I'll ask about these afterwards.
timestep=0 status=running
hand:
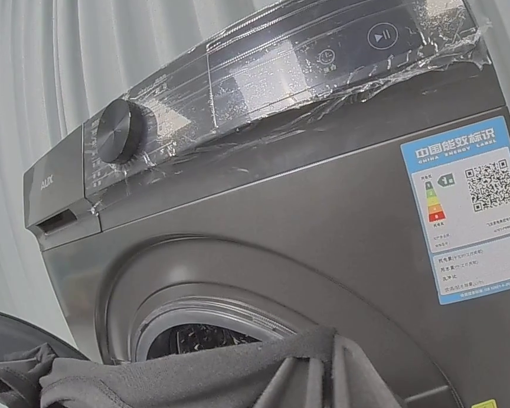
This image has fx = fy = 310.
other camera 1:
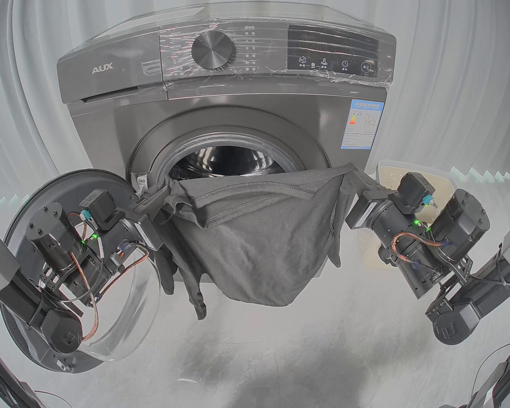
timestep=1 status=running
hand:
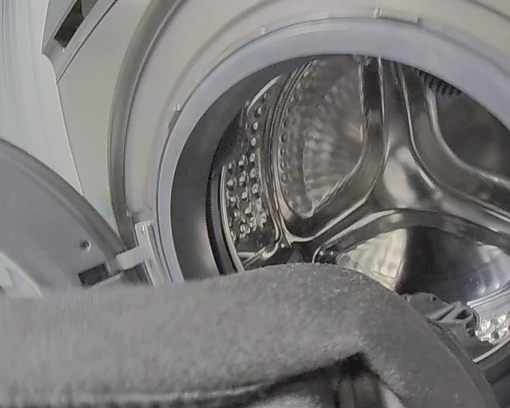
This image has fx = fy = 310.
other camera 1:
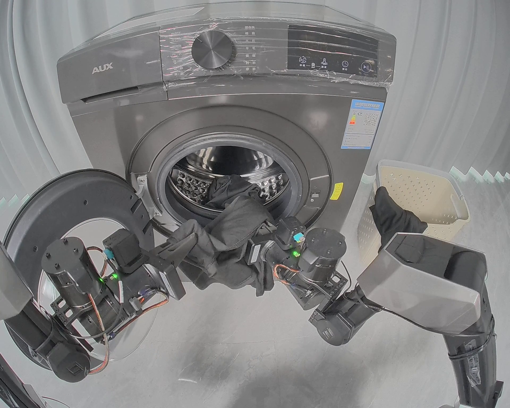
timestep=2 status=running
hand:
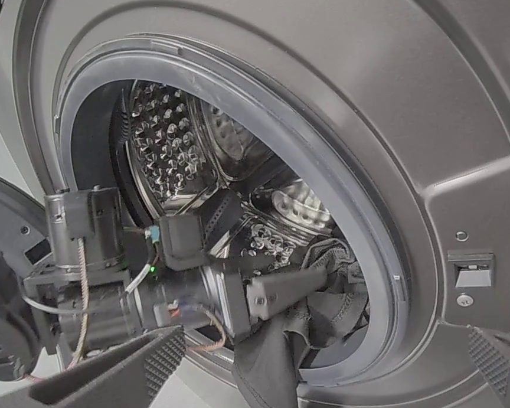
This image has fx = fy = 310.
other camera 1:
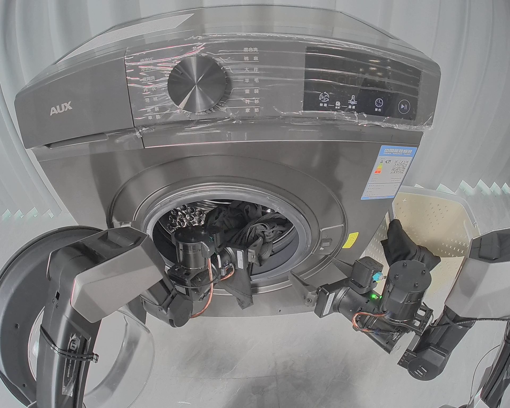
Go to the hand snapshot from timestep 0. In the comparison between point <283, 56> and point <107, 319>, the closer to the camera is point <283, 56>.
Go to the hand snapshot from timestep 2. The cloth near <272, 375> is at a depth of 24 centimeters.
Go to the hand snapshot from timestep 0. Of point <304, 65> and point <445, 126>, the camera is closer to point <445, 126>.
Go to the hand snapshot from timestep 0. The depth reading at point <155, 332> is 33 centimeters.
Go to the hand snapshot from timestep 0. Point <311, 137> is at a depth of 19 centimeters.
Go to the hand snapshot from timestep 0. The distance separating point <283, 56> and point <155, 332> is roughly 30 centimeters.
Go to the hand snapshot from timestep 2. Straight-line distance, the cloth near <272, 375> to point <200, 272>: 11 centimeters.
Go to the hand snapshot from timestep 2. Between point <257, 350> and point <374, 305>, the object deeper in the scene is point <257, 350>.
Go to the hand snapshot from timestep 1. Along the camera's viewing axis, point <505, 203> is 33 centimeters out.
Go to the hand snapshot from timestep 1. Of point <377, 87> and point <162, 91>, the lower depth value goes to point <162, 91>.
